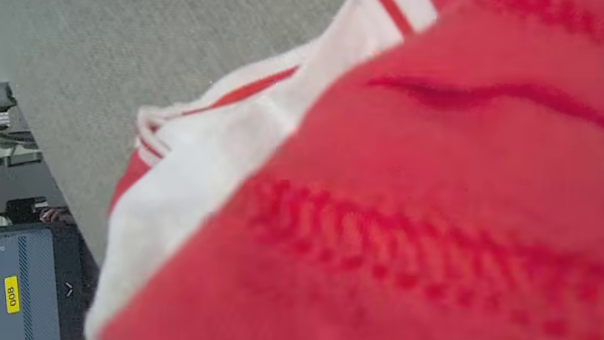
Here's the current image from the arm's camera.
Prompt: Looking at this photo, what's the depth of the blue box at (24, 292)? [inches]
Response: 19.0 inches

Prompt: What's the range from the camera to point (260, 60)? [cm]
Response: 13.1 centimeters

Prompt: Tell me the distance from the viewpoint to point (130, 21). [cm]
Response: 15.4 centimeters

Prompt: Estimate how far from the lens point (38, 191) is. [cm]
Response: 47.4 centimeters

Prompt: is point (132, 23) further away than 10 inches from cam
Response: No

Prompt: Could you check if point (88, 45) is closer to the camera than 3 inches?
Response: No

